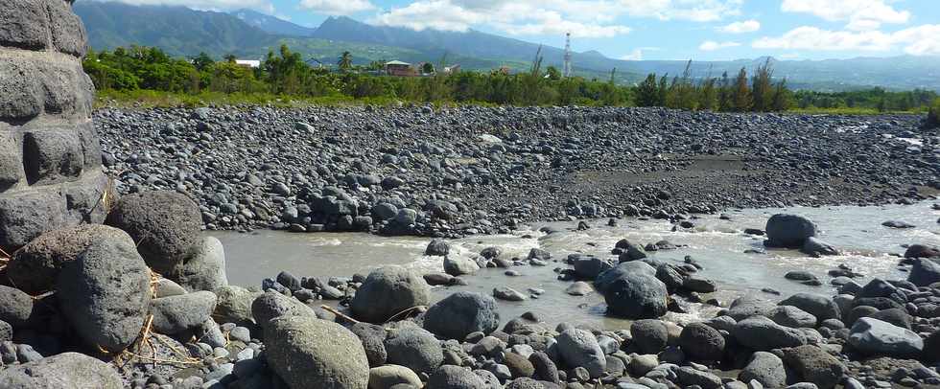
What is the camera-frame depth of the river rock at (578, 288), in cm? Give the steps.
Opposite edges: (565, 290), (594, 290)
Real size parallel to the image plane ≈ 33.4 cm
Size in pixels = 594 - 565 = 29 px
Focal length ≈ 730 px
Distance from the camera = focal length · real size / size in pixels = 730 · 33.4 / 29 = 840.8 cm
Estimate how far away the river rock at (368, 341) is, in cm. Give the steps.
Opposite edges: (358, 322), (381, 365)
Real size parallel to the image plane ≈ 33.7 cm
Size in pixels = √((381 - 358)² + (365 - 322)²) = 49 px
Distance from the camera = focal length · real size / size in pixels = 730 · 33.7 / 49 = 502.1 cm
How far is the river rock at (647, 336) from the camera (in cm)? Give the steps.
Opposite edges: (631, 335), (668, 336)
Real size parallel to the image plane ≈ 31.7 cm
Size in pixels = √((668 - 631)² + (336 - 335)²) = 37 px
Distance from the camera = focal length · real size / size in pixels = 730 · 31.7 / 37 = 625.4 cm
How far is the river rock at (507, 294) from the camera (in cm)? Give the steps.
Opposite edges: (492, 291), (526, 297)
Real size parallel to the image plane ≈ 37.9 cm
Size in pixels = √((526 - 492)² + (297 - 291)²) = 35 px
Distance from the camera = focal length · real size / size in pixels = 730 · 37.9 / 35 = 790.5 cm
